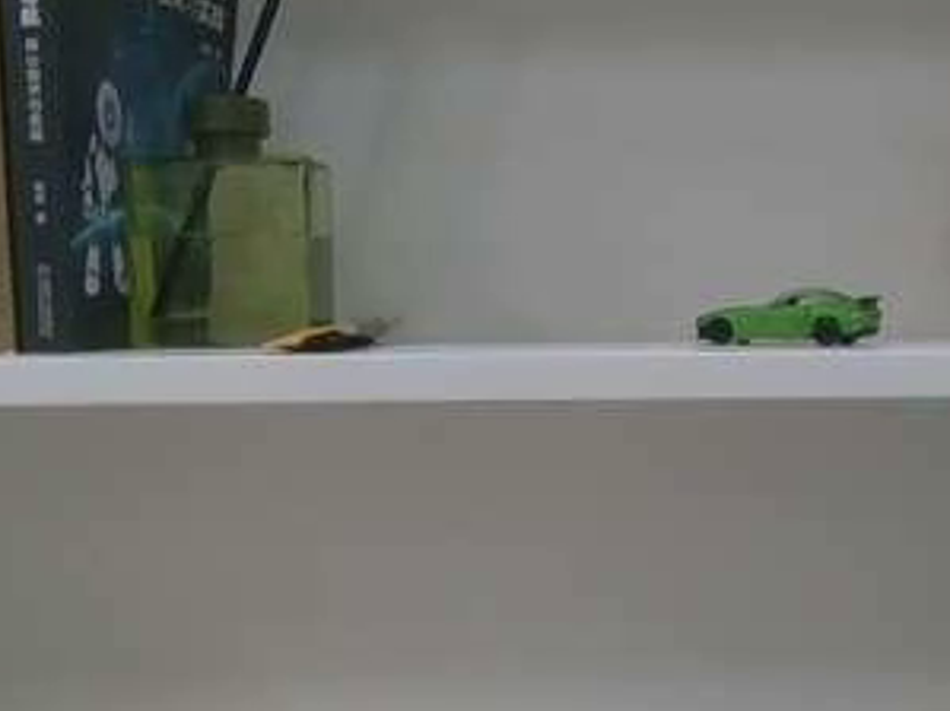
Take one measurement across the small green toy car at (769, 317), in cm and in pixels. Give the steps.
Real span ≈ 8.1 cm
Endpoints: (697, 317), (881, 317)
Span in pixels = 881 - 697 = 184 px
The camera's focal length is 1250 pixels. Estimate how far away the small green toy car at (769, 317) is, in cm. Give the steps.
Distance = focal length × real span / span in pixels = 1250 × 8.1 / 184 = 55.0 cm
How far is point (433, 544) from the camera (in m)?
0.73
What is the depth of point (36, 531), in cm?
73.1
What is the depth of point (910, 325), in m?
0.72
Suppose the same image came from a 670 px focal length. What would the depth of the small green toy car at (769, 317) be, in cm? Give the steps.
Distance = focal length × real span / span in pixels = 670 × 8.1 / 184 = 29.5 cm
